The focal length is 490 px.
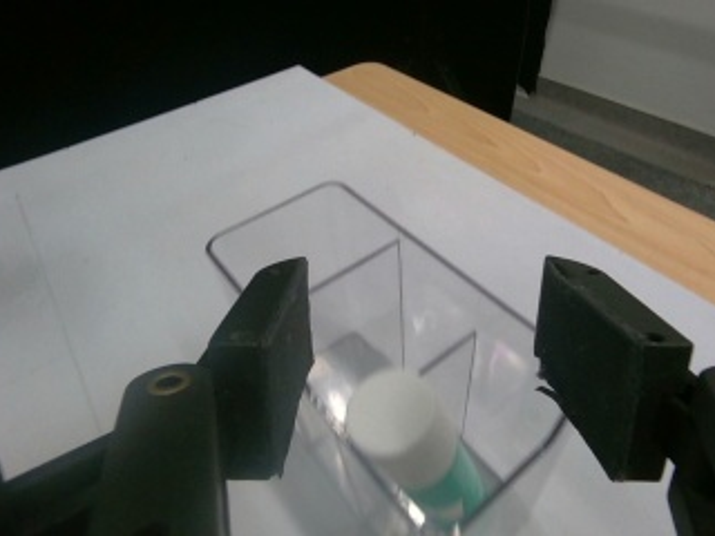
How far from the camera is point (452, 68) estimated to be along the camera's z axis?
4.775 ft

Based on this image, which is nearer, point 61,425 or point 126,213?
point 61,425

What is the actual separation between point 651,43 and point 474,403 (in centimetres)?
165.7

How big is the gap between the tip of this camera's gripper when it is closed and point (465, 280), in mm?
59

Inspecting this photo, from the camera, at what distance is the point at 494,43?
152.2 cm

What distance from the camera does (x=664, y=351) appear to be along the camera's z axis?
0.220ft

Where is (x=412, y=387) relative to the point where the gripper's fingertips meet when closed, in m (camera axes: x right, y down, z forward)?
(0.001, 0.027, 0.023)

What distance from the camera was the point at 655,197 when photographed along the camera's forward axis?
36.5 centimetres

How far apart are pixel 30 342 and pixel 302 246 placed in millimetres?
192

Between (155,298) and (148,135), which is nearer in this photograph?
(155,298)

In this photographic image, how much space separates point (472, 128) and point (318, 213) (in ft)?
0.990

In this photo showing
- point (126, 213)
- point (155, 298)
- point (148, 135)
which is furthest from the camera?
point (148, 135)

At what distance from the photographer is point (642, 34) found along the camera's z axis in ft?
4.701

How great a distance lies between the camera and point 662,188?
1383 mm

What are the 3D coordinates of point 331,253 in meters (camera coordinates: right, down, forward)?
(-0.011, -0.007, 0.222)

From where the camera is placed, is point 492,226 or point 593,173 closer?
point 492,226

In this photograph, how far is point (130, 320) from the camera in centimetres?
29.6

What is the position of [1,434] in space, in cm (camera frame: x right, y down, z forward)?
(-17.7, 8.3, 24.9)

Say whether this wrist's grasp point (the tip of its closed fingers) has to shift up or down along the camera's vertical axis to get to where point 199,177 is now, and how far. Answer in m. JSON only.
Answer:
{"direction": "up", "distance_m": 0.080}

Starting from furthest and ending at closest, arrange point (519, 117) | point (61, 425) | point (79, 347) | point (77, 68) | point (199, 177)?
point (519, 117) → point (77, 68) → point (199, 177) → point (79, 347) → point (61, 425)

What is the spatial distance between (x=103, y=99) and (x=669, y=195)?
1432 mm

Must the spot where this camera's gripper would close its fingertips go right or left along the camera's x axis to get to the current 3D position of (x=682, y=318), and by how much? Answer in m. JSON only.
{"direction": "right", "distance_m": 0.167}

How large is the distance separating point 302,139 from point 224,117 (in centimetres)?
9.3

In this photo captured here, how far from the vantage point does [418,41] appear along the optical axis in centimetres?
129.8

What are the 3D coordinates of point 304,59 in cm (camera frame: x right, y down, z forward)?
(-11.4, -46.2, 107.8)

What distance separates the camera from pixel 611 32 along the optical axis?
59.36 inches

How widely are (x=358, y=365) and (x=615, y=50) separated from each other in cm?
170.5
